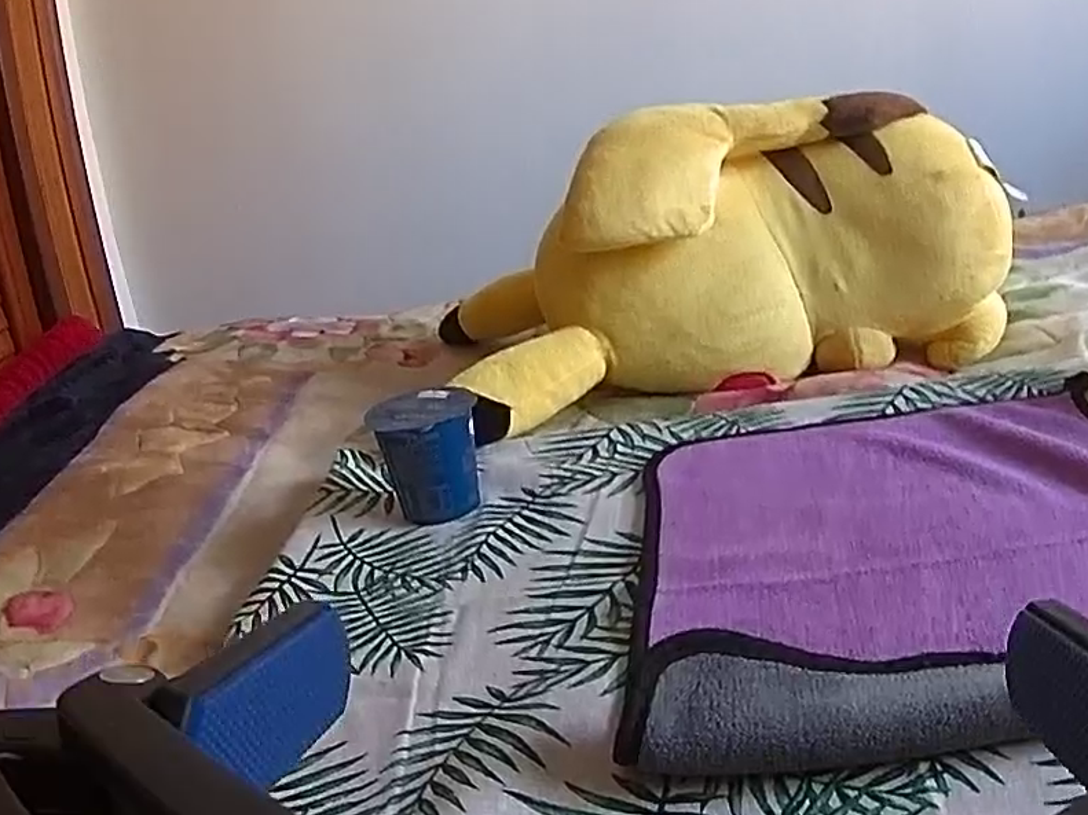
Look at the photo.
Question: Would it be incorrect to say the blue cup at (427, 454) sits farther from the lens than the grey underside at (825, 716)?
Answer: No.

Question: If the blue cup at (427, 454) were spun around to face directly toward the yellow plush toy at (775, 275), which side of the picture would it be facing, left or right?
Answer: Right.

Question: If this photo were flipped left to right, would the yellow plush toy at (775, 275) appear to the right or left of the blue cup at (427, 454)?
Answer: Left.

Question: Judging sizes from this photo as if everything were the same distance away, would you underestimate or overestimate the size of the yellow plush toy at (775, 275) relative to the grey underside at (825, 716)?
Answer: Underestimate.

